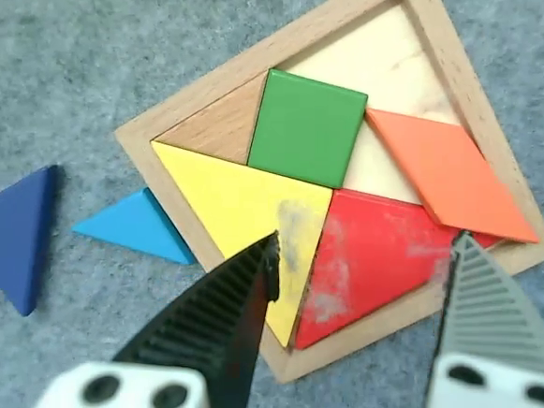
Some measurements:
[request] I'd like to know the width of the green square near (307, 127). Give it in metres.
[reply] 0.035 m
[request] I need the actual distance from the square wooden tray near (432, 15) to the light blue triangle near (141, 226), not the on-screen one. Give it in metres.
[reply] 0.128 m
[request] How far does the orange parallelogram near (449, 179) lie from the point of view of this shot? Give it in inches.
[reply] 5.9 in
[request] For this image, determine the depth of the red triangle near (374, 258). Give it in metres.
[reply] 0.158 m
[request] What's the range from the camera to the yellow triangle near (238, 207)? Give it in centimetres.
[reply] 15.7 cm
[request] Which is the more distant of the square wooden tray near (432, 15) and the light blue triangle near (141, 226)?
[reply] the light blue triangle
